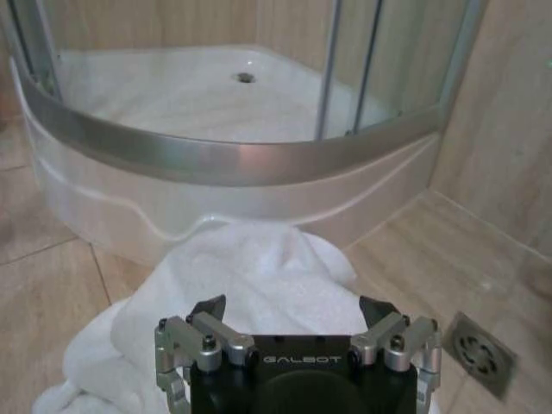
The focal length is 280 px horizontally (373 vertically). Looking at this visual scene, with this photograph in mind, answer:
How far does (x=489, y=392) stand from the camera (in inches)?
17.61

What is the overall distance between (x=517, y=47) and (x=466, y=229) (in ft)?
1.072

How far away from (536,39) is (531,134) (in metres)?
0.149

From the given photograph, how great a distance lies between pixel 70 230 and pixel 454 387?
75.8 centimetres

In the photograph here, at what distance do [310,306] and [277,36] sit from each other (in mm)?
995

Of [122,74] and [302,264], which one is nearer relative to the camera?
[302,264]

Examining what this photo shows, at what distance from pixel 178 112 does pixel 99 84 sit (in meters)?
0.274

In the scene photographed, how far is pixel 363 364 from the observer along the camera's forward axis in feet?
0.414

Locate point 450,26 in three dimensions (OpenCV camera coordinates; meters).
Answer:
(0.421, -0.342, 0.674)

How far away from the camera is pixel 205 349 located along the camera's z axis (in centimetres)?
12.5

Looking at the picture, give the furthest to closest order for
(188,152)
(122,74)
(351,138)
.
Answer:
(122,74) → (351,138) → (188,152)

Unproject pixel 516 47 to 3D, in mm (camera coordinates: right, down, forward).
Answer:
(524, -274, 609)

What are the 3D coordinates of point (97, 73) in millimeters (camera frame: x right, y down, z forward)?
(-561, -325, 859)

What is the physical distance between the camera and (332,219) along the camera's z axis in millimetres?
583

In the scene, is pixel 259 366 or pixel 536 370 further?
pixel 536 370

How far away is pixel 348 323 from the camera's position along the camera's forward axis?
316 millimetres

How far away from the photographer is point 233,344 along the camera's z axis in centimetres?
12.9

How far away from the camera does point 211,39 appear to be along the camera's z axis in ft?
3.760

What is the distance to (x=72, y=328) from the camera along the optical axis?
1.455ft

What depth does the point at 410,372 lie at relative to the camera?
0.411ft

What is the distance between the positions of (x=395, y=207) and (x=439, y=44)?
1.052 feet

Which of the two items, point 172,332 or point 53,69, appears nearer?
point 172,332

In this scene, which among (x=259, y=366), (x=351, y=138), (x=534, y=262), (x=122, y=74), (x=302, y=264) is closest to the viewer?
(x=259, y=366)
